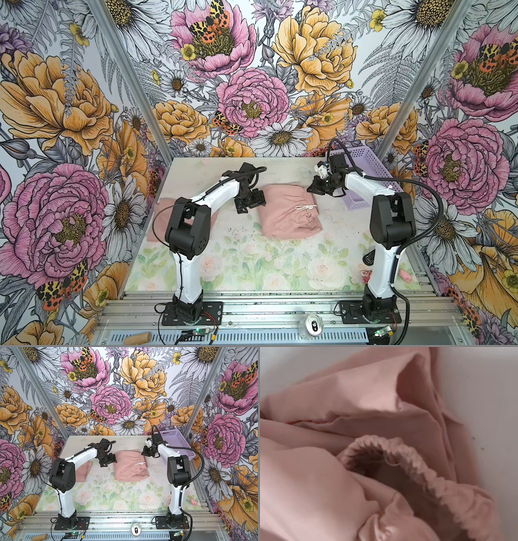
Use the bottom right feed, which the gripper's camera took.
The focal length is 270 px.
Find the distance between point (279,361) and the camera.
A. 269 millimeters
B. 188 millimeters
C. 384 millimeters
A.
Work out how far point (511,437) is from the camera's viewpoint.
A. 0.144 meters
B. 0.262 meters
A.
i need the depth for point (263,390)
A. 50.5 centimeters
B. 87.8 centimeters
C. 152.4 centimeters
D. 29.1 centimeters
D.
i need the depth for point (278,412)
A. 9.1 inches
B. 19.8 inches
A.
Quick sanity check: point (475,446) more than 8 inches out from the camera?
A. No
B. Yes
A.
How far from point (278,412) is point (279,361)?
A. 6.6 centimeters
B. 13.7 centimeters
A.
